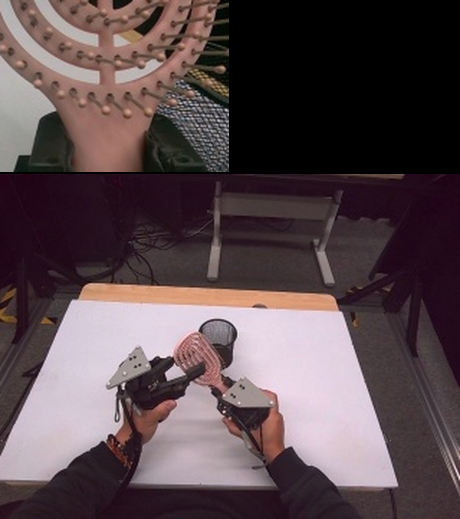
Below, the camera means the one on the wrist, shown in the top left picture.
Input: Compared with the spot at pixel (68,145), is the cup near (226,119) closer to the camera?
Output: no
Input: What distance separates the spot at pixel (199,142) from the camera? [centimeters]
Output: around 19.6 cm
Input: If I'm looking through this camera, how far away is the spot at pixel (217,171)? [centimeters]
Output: around 20.7 cm
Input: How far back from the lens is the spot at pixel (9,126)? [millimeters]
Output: around 245 mm
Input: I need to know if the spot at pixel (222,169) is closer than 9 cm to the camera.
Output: no
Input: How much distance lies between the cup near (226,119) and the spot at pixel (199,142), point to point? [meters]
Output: around 0.022 m
